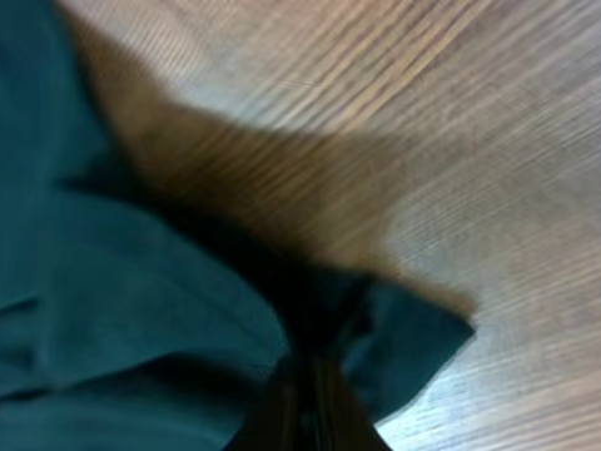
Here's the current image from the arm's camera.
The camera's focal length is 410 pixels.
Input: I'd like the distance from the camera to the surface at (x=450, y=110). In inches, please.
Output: Maybe 4.7 in.
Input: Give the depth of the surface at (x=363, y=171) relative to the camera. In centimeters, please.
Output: I'd estimate 13.7 cm.
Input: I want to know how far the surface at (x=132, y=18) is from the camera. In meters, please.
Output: 0.142 m, roughly.
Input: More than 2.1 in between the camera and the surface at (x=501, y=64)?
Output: Yes.
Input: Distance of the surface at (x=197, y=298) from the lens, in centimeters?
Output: I'd estimate 17.9 cm.
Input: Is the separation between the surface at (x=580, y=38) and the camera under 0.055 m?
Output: No.
